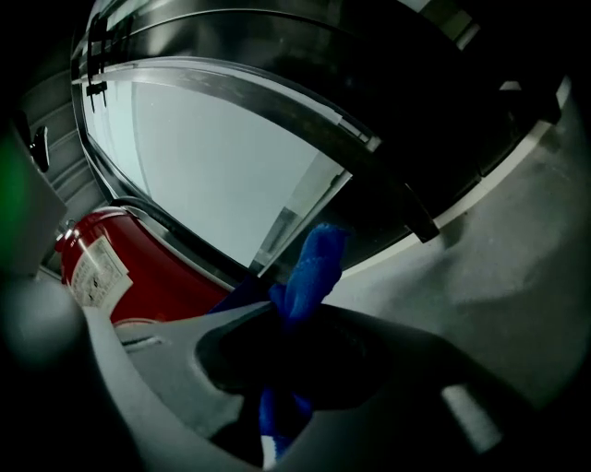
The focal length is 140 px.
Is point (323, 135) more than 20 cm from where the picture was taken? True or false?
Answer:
False
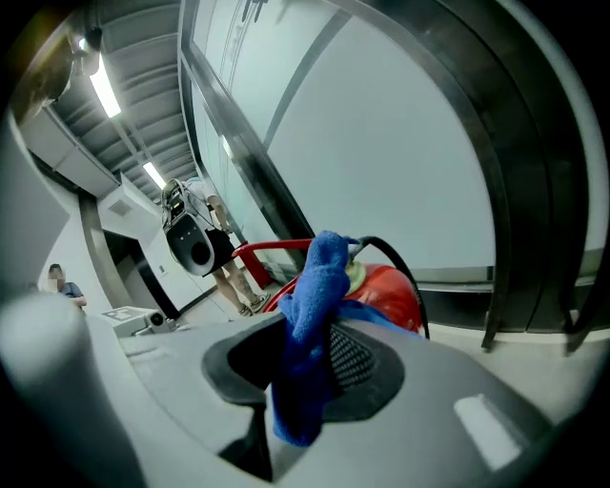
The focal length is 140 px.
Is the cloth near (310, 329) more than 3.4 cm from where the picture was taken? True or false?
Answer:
True
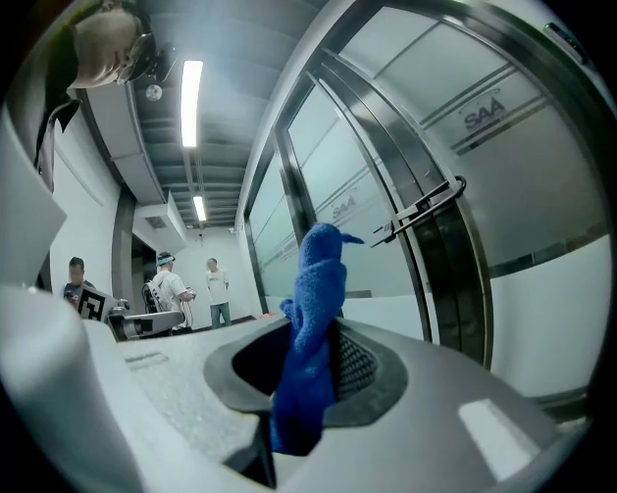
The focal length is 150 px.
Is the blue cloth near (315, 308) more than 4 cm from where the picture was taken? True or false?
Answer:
True
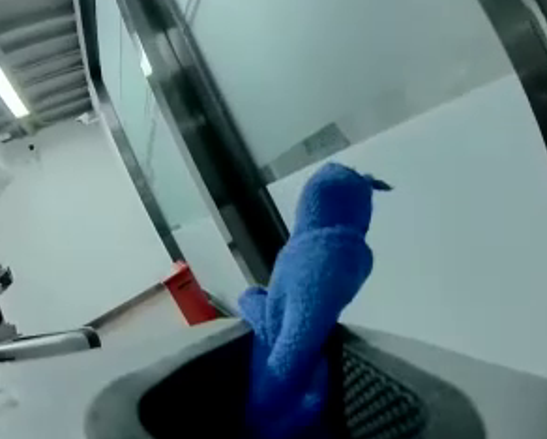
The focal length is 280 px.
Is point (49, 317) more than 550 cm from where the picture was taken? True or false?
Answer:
False
